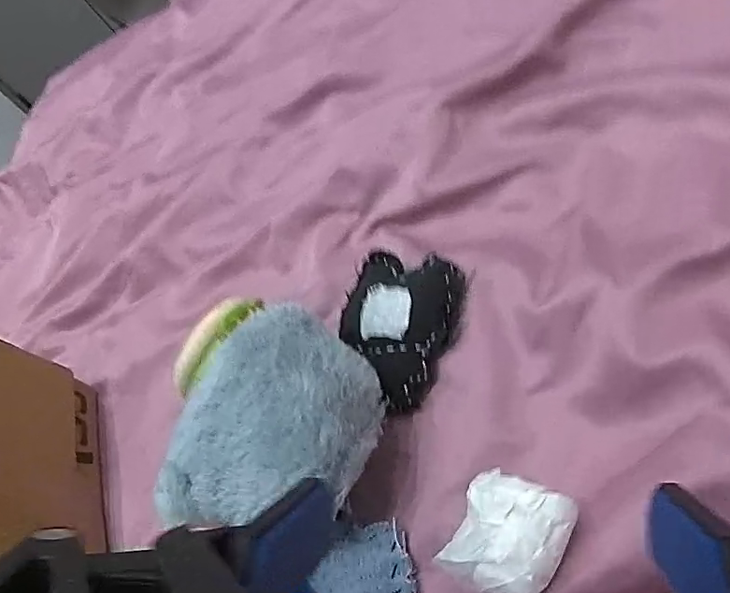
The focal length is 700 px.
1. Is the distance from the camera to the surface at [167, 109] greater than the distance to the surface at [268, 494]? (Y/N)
Y
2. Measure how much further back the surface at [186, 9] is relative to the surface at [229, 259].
By about 19.4 cm.
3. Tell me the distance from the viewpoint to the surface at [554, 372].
Around 24.7 cm.
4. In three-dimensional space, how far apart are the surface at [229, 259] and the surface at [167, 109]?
About 20.0 cm.
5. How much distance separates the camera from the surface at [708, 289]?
23.2 cm or so.
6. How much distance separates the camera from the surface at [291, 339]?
The surface at [291, 339] sits about 24.3 cm away.
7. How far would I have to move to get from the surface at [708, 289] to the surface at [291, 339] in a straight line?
About 15.1 cm.
